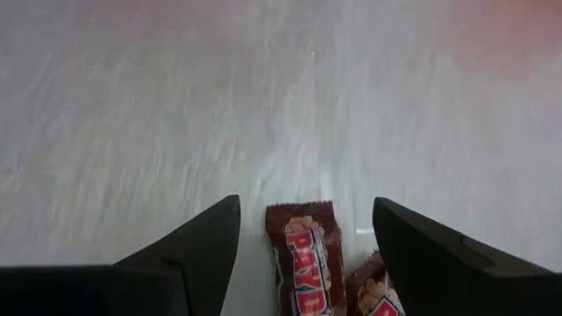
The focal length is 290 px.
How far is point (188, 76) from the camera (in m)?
0.192
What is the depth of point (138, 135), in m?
0.176
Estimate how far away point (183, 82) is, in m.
0.191
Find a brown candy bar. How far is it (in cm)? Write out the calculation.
Position in the image: (301, 225)
Opposite edges: (276, 263), (340, 257)
Apparent size = sqrt((340 - 276)^2 + (263 - 257)^2) = 64 px
Actual size ≈ 3.2 cm
Distance from the camera = focal length * actual size / apparent size = 290 * 3.2 / 64 = 14.5 cm
